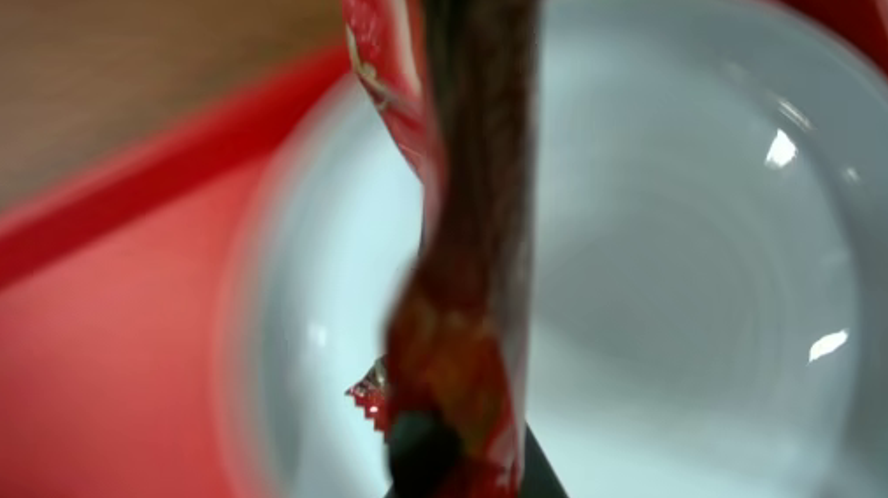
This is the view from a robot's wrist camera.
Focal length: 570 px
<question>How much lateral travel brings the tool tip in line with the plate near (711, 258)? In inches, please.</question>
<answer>Looks like 2.4in to the right.</answer>
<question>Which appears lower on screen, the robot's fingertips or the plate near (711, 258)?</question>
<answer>In the frame, the robot's fingertips appear lower than the plate near (711, 258).</answer>
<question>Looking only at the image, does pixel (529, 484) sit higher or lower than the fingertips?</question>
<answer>In the image, pixel (529, 484) appears lower than the fingertips.</answer>
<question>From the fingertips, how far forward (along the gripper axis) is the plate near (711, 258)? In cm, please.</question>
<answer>About 6.2cm, forward only.</answer>
